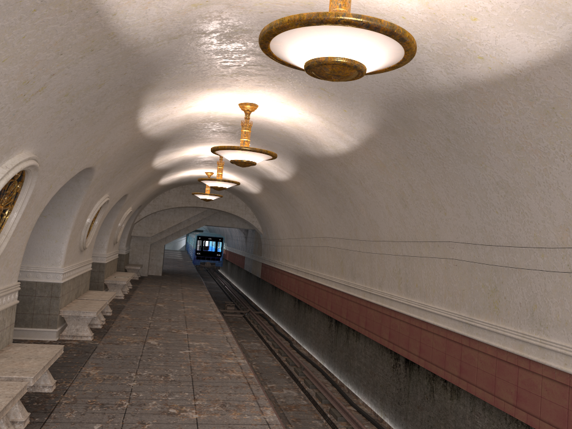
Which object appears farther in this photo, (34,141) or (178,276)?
(178,276)

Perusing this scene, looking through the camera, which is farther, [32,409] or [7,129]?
[32,409]

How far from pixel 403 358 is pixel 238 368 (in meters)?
2.76

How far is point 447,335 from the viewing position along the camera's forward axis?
7466 millimetres

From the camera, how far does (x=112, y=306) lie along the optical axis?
45.1ft

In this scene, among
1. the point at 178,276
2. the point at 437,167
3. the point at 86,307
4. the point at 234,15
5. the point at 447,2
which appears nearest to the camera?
the point at 447,2

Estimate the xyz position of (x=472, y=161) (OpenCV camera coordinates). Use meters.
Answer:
(2.04, -0.58, 5.90)

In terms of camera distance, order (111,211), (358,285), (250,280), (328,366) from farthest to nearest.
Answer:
(250,280) → (111,211) → (328,366) → (358,285)

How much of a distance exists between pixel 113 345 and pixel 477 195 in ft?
21.1

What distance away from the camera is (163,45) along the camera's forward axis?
506 centimetres

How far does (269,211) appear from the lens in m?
19.0

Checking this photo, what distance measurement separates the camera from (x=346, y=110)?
720 centimetres

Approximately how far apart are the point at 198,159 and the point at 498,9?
11.3 m

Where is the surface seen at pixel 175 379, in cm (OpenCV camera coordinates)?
(-151, 225, 748)

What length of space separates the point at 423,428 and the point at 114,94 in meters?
6.34

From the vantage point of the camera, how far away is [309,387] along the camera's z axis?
11.3 meters

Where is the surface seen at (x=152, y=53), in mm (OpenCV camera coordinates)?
(-1261, -1526, 5160)

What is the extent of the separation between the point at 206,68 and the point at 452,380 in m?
5.08

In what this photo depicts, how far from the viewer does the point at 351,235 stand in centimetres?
1128

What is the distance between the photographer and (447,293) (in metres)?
7.49

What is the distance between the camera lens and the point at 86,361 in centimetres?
804

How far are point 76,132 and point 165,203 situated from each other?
637 inches
